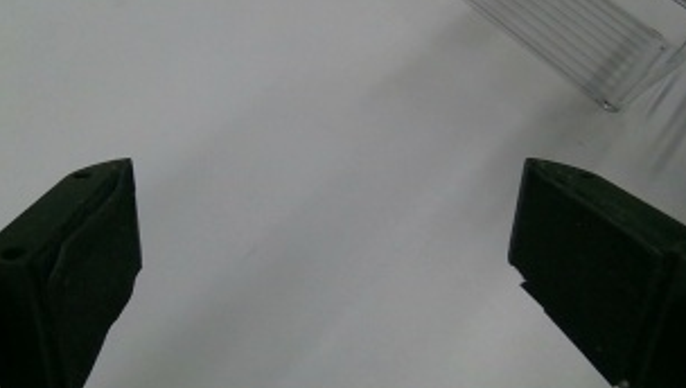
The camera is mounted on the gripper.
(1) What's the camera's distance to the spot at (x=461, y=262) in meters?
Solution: 0.245 m
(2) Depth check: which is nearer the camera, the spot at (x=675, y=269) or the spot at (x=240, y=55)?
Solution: the spot at (x=675, y=269)
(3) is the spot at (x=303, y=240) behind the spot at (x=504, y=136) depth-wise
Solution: no
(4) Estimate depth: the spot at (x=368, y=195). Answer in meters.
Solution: 0.248 m
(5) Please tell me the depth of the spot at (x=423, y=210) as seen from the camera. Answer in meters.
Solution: 0.253 m
